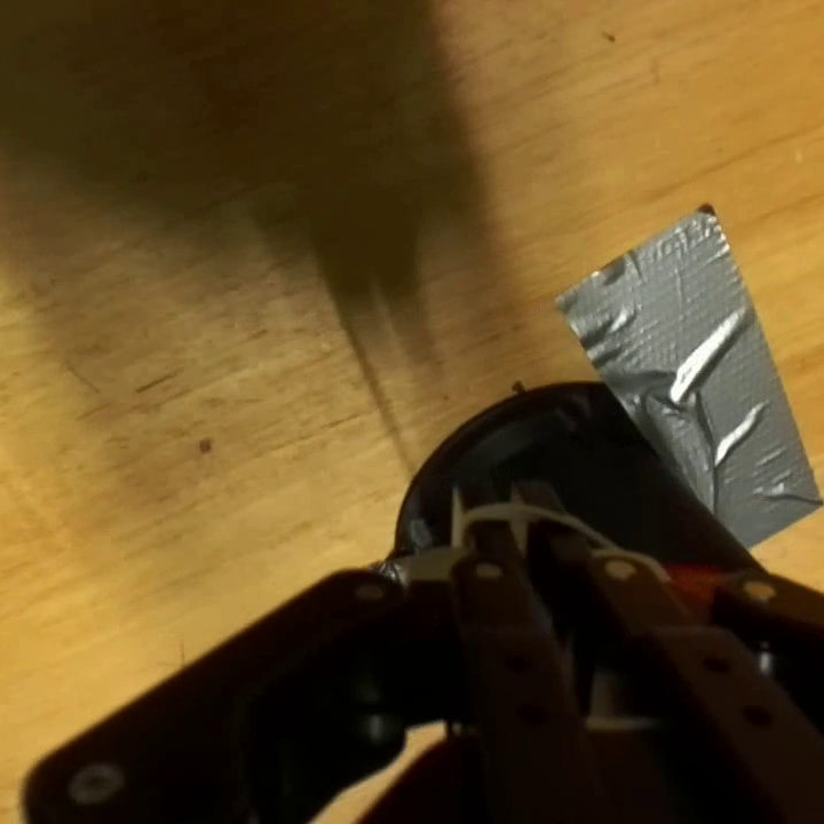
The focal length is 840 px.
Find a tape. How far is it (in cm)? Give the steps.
Position in the image: (704, 378)
Endpoints: (639, 429), (770, 351)
Size in pixels = √((770 - 639)² + (429 - 351)²) = 152 px
True size ≈ 4.6 cm
Distance from the camera = focal length × true size / size in pixels = 840 × 4.6 / 152 = 25.4 cm
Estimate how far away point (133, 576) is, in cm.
26.1
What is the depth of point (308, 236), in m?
0.220
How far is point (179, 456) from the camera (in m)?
0.244
